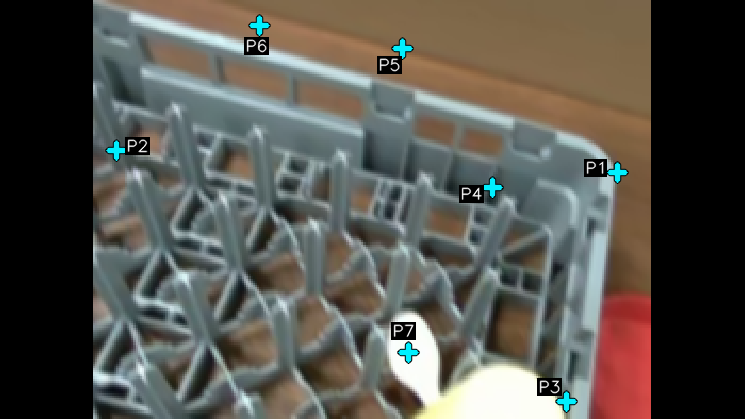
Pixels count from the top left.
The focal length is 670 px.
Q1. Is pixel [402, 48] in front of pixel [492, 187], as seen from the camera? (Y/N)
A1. N.

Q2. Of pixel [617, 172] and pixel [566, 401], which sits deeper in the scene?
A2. pixel [617, 172]

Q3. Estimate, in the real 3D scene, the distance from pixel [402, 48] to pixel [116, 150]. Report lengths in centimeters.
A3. 25.6

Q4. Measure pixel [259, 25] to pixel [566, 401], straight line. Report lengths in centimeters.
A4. 43.2

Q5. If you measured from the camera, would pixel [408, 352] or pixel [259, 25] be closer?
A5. pixel [408, 352]

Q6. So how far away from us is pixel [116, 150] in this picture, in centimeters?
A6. 49.7

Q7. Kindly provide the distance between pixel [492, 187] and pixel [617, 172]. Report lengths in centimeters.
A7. 13.5

